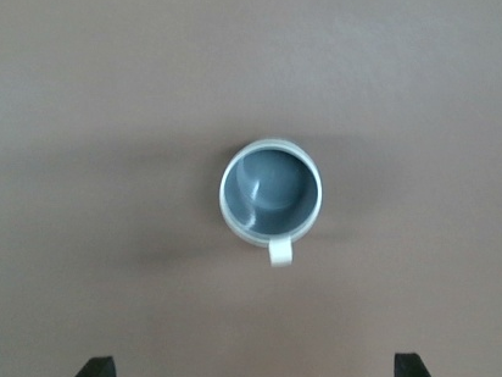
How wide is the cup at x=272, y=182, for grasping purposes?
9.2 centimeters
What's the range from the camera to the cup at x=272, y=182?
46.6 centimeters
